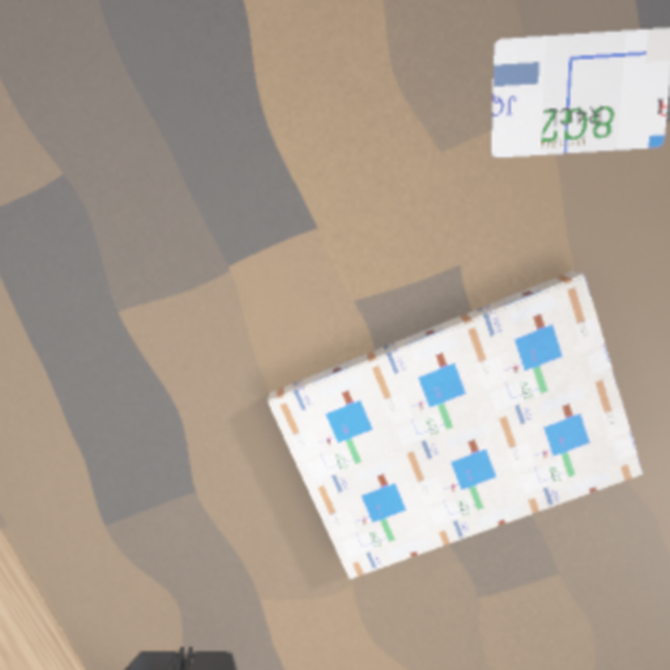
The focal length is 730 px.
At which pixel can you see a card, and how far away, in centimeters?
[582,92], 38.2 centimeters

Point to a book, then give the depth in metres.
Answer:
[461, 427], 0.407 metres

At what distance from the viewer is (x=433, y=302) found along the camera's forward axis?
40.5 centimetres

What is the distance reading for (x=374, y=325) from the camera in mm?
406

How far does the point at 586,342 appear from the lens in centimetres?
39.9

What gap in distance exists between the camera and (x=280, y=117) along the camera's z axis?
379 mm

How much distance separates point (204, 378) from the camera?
40.9cm

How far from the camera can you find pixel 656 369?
1.377 ft

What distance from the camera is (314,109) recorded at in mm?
379

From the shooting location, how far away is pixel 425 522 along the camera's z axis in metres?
0.421
